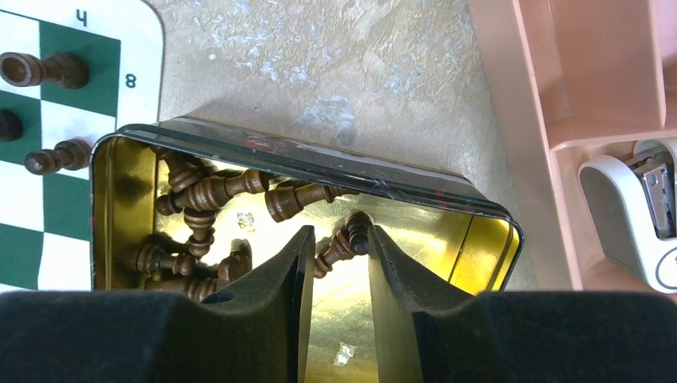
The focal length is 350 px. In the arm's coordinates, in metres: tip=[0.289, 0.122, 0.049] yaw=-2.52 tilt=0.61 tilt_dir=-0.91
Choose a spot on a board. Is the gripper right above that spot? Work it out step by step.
Board: at (108, 31)
Where the gripper would land: (344, 205)
Offset right in the picture ≈ -0.110 m
Offset up in the picture ≈ 0.086 m
Picture right, in the arm's axes = (cos(yaw), sin(yaw)) = (cos(-2.52), sin(-2.52)) = (-0.813, -0.582)
Picture up, in the arm's axes = (-sin(yaw), cos(yaw)) = (0.582, -0.813)
Move = offset right × picture right + offset up × picture up = -0.110 × (-0.813, -0.582) + 0.086 × (0.582, -0.813) = (0.139, -0.006) m
Goal = tip + move = (0.289, 0.122) + (0.139, -0.006) = (0.428, 0.116) m
Distance to move = √(0.139² + (-0.006)²) = 0.139 m
Lined up (within 0.02 m)? 0.139 ≥ 0.02, so no
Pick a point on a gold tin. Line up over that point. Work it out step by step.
Gold tin: at (457, 231)
Where the gripper would land: (344, 205)
Offset right in the picture ≈ 0.063 m
Offset up in the picture ≈ -0.015 m
Picture right, in the arm's axes = (cos(yaw), sin(yaw)) = (cos(-2.52), sin(-2.52)) = (-0.813, -0.582)
Picture up, in the arm's axes = (-sin(yaw), cos(yaw)) = (0.582, -0.813)
Move = offset right × picture right + offset up × picture up = 0.063 × (-0.813, -0.582) + (-0.015) × (0.582, -0.813) = (-0.060, -0.024) m
Goal = tip + move = (0.289, 0.122) + (-0.060, -0.024) = (0.229, 0.098) m
Distance to move = √((-0.060)² + (-0.024)²) = 0.065 m
Already lined up (within 0.02 m)? 0.065 ≥ 0.02, so no
